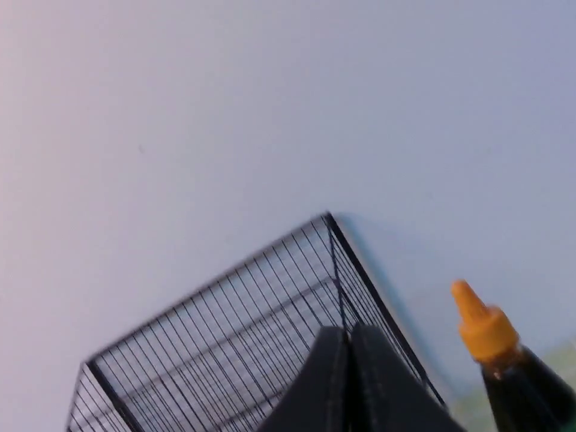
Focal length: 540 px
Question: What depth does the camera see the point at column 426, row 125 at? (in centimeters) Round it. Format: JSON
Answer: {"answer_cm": 53}

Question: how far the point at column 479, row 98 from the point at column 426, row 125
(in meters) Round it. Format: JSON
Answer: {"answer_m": 0.06}

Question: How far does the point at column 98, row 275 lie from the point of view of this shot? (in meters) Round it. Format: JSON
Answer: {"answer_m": 0.64}

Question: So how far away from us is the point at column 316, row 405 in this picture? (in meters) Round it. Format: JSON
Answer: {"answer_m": 0.08}

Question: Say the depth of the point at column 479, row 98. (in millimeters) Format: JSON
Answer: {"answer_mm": 519}

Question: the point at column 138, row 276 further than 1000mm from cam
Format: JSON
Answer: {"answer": false}

